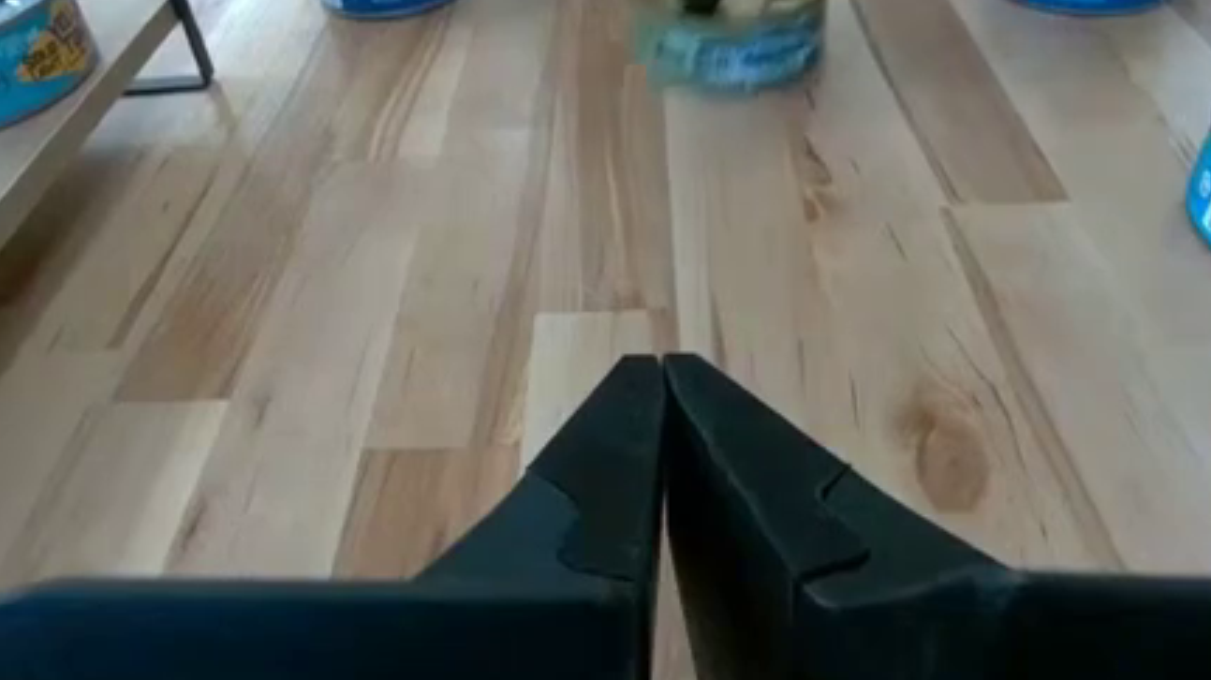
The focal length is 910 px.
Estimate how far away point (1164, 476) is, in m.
0.218
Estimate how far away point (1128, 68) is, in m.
0.355
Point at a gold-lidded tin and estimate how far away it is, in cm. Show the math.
Pixel: (743, 49)
Opposite edges: (635, 15), (820, 19)
Size in pixels = sqrt((820 - 635)^2 + (19 - 15)^2) = 185 px
Real size ≈ 7.5 cm
Depth = focal length * real size / size in pixels = 910 * 7.5 / 185 = 36.9 cm
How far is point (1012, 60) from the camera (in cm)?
36.6
